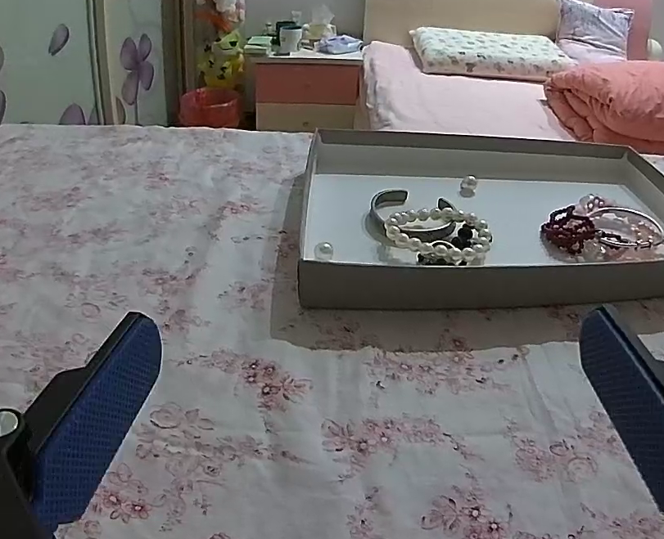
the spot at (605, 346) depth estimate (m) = 0.10
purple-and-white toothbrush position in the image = not in this picture
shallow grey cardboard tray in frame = true
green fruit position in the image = no green fruit in view
